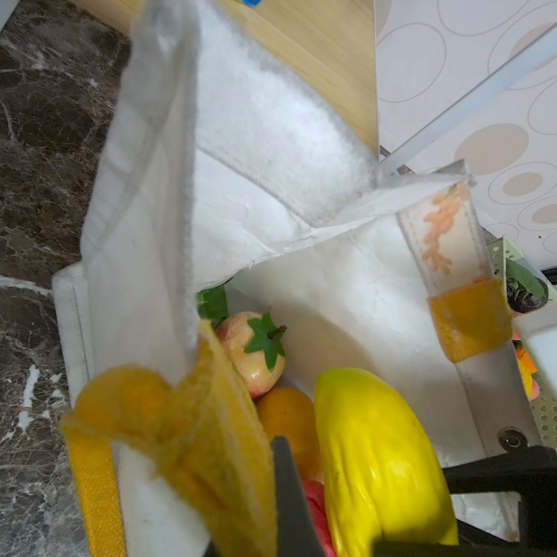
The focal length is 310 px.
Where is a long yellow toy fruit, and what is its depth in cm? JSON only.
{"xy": [375, 459], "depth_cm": 12.8}
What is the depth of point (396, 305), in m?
0.177
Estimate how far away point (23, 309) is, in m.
0.229
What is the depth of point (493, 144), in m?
0.526
